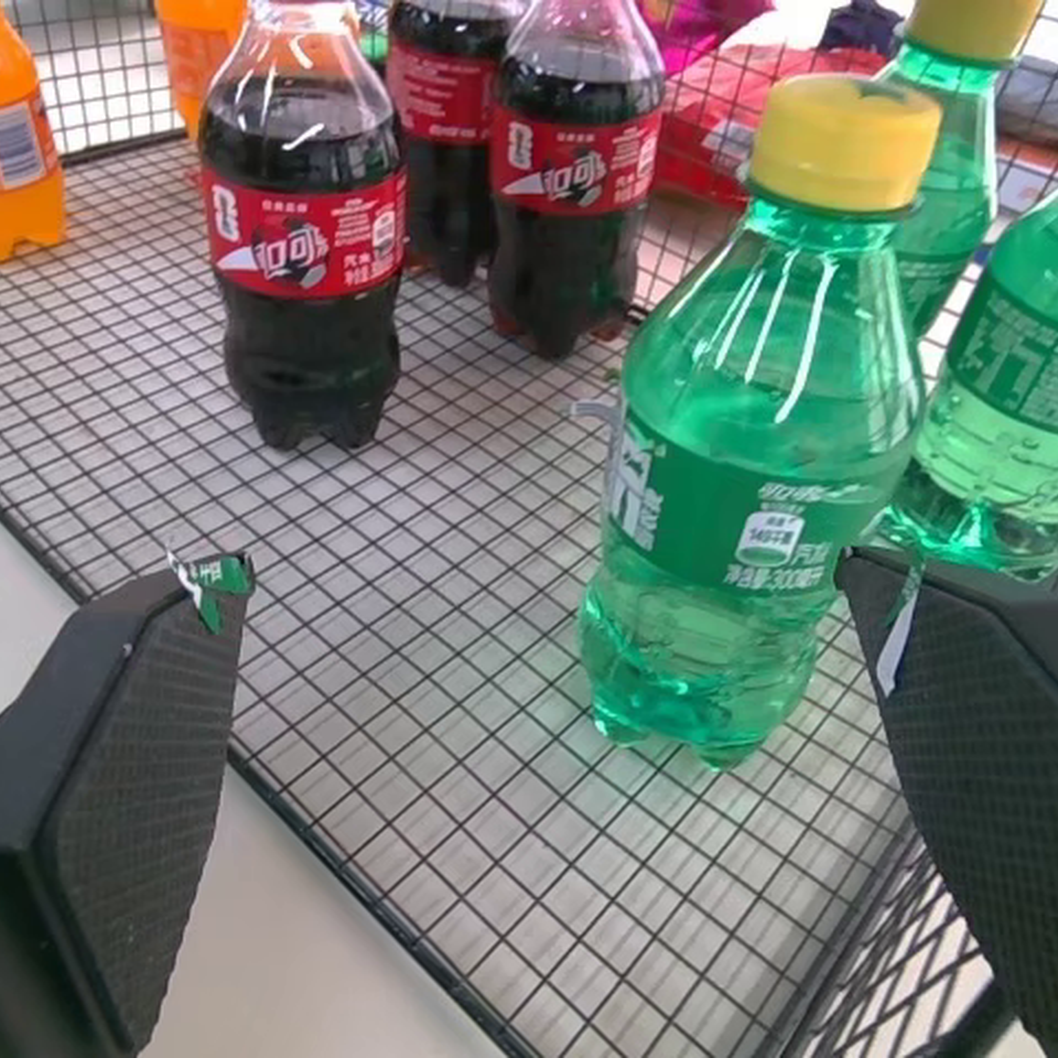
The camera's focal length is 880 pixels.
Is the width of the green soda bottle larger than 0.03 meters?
yes

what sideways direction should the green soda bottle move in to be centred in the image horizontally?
left

